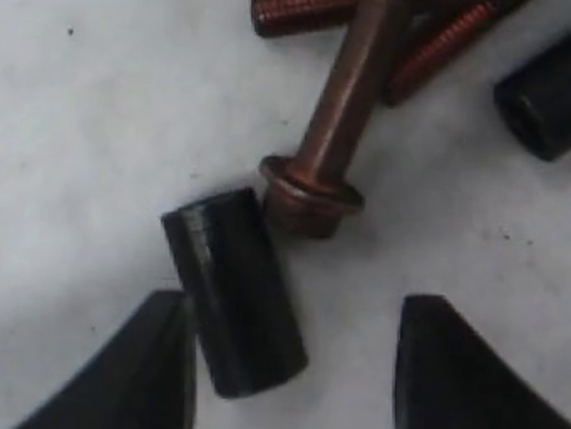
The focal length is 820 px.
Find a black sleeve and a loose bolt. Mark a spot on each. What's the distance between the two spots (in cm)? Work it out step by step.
Black sleeve: at (235, 292), depth ≈ 14.2 cm
Loose bolt: at (370, 41), depth ≈ 14.2 cm
Offset across the image ≈ 4.9 cm
Depth offset = 14.2 − 14.2 = 0.0 cm
Total distance = √(offset across the image² + depth offset²) = √(4.9² + 0.0²) = 4.9 cm
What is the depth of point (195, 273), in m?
0.143
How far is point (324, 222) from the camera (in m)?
0.146
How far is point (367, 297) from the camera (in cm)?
15.8
